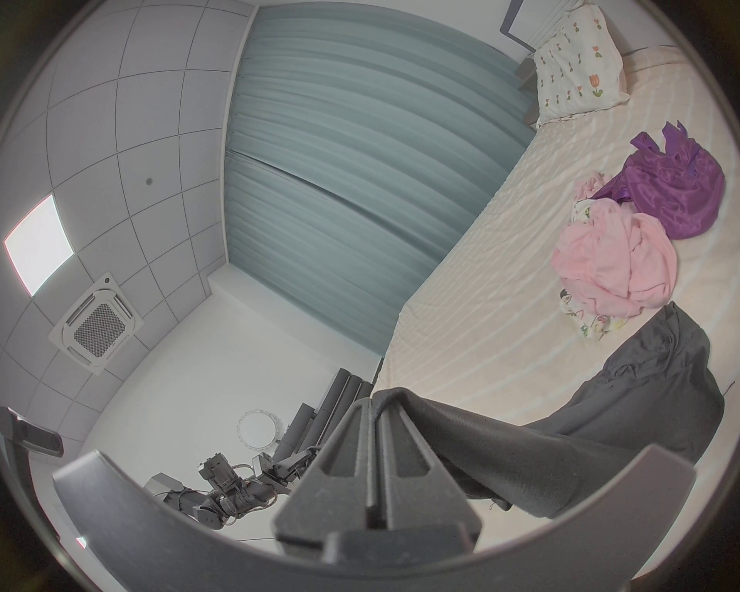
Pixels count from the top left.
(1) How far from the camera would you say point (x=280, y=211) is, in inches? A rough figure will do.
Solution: ~76 in
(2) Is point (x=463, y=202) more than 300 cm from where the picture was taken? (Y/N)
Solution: N
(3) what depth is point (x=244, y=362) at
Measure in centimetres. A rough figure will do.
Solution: ~237 cm
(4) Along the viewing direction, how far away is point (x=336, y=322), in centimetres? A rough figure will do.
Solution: ~275 cm
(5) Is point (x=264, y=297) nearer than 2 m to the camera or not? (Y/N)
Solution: N
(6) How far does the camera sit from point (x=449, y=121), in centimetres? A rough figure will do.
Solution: ~102 cm
